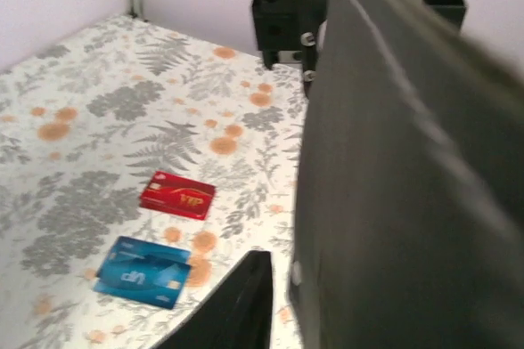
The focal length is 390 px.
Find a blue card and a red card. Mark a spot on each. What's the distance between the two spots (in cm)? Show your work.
Blue card: at (143, 273), depth ≈ 41.8 cm
Red card: at (176, 195), depth ≈ 50.6 cm
Gap in the image plane ≈ 7.2 cm
Depth gap = 50.6 − 41.8 = 8.8 cm
Straight-line distance = √(gap in the image plane² + depth gap²) = √(7.2² + 8.8²) = 11.4 cm
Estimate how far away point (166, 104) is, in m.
0.644
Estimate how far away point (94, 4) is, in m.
0.784
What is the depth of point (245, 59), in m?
0.810
